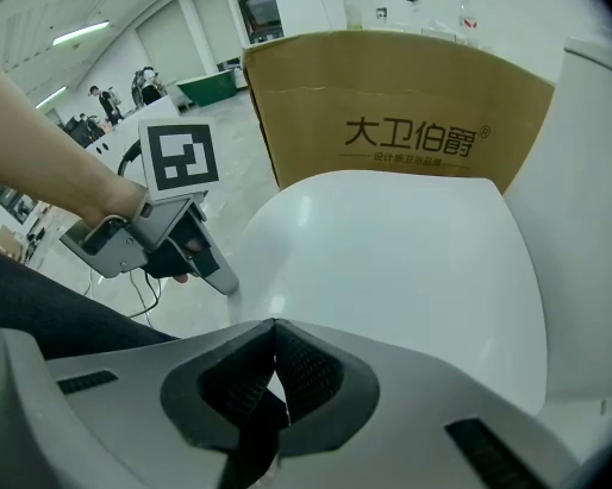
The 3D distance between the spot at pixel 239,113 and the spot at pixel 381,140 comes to 2.369 metres.
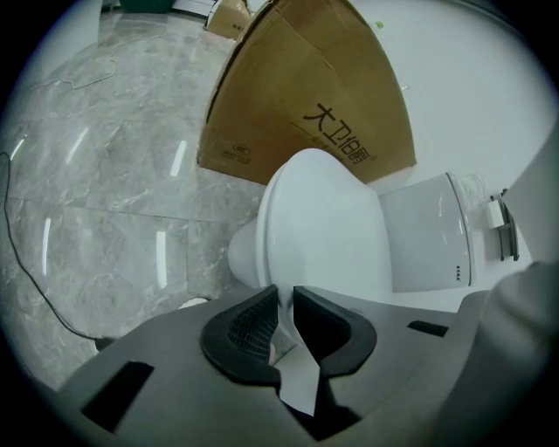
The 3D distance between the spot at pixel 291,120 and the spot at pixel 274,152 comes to 0.134 metres.
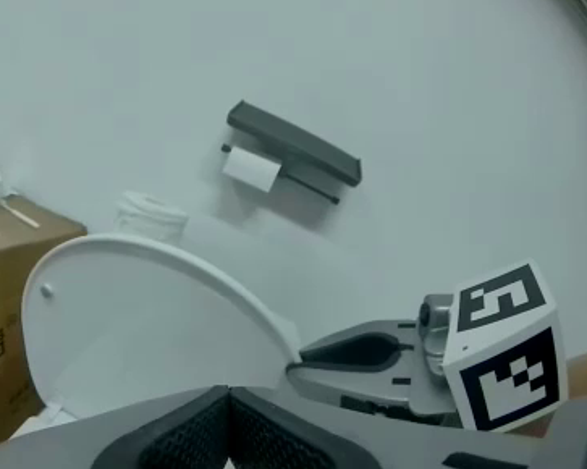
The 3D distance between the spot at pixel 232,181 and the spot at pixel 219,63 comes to 0.279 metres.
